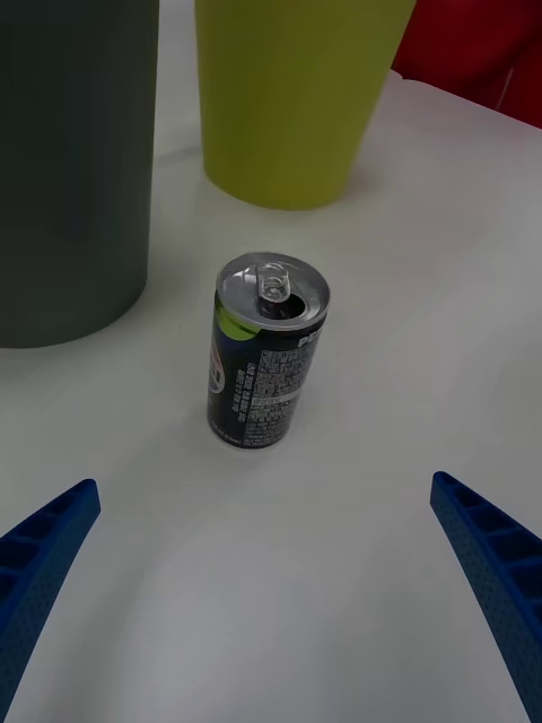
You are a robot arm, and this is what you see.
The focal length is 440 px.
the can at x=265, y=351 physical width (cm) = 5.0
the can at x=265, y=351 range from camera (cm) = 19.5
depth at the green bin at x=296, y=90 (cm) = 34.9
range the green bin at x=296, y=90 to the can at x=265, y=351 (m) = 0.263
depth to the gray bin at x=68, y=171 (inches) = 8.4
